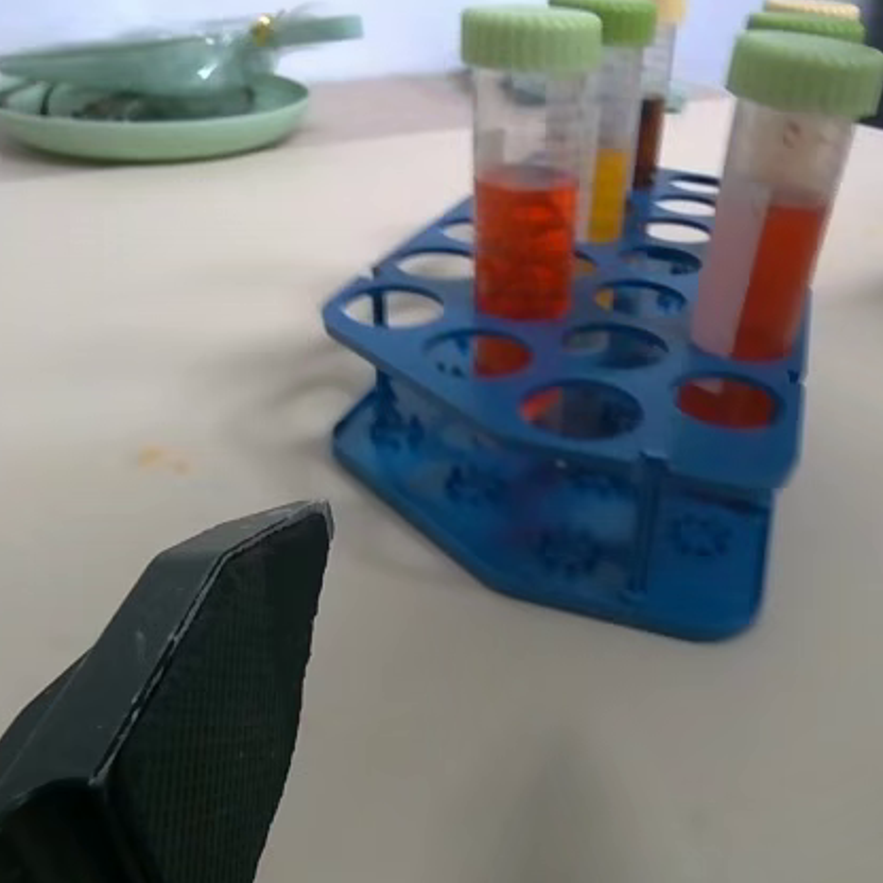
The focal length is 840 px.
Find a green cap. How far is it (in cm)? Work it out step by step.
Location: (514, 39)
Opposite edges: (461, 40), (599, 40)
Size in the image = 599 - 461 = 138 px
Physical size ≈ 3.3 cm
Distance from the camera = focal length × physical size / size in the image = 840 × 3.3 / 138 = 20.1 cm
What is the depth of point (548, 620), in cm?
19.3
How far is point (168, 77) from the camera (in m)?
0.481
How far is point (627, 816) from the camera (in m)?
0.150
